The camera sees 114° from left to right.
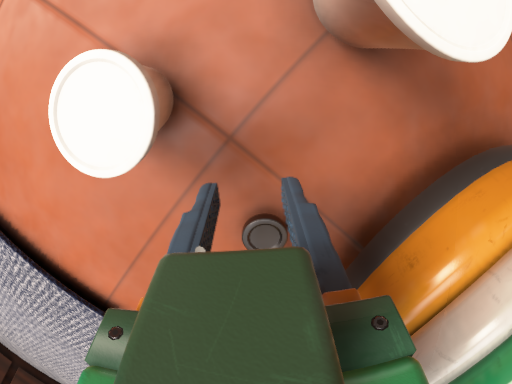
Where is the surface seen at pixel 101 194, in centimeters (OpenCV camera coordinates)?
(-14.7, 0.2, 21.5)

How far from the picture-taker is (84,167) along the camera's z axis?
0.425 ft

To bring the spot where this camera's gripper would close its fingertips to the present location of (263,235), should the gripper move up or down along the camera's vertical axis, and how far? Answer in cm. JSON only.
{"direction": "down", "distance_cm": 3.8}

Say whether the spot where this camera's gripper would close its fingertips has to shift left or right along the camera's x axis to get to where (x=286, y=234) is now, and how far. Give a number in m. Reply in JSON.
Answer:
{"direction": "right", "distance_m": 0.030}

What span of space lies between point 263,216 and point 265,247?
0.104 ft

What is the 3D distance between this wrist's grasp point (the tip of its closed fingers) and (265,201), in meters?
0.06

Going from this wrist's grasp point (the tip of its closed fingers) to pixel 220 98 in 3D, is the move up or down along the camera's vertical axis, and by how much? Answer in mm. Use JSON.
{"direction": "up", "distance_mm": 70}

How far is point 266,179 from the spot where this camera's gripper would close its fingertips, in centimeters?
4.6

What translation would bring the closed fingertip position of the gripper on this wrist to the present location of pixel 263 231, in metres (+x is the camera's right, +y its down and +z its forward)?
(0.010, 0.034, 0.050)

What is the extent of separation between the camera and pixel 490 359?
0.09 m

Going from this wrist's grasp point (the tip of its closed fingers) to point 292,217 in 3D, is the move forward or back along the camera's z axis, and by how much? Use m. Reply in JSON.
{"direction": "back", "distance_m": 0.048}

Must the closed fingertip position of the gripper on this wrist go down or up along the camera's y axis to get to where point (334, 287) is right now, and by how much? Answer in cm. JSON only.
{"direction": "down", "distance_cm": 3.2}

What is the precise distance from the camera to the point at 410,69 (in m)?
0.17

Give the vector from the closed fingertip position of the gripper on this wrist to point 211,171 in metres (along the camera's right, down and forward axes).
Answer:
(-0.033, -0.016, 0.039)

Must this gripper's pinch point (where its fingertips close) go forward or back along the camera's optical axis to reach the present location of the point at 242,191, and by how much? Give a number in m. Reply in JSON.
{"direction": "forward", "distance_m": 0.048}

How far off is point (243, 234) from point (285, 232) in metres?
0.04

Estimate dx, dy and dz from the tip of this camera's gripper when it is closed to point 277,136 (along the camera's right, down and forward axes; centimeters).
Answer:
(2.1, -4.3, 2.8)

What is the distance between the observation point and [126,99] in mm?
116

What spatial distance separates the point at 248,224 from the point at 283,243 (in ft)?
0.12

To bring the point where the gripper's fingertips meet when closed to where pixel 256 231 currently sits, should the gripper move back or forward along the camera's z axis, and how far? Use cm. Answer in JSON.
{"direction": "forward", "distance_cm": 5.0}
